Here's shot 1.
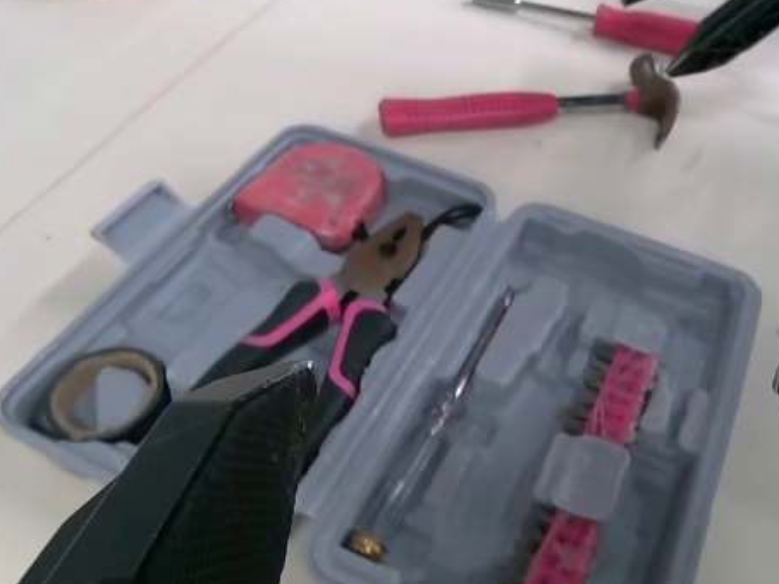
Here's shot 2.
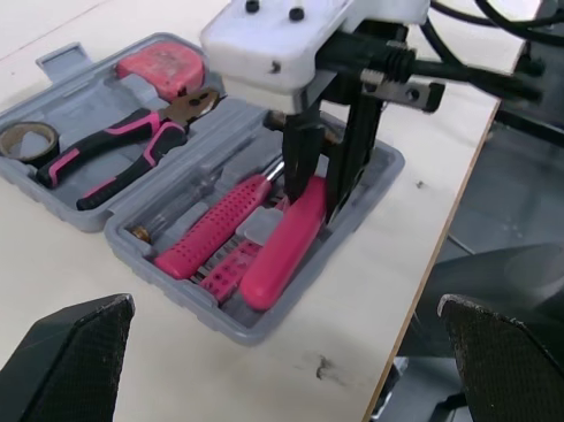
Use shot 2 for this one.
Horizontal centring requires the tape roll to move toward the right.
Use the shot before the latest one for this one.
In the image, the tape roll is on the left.
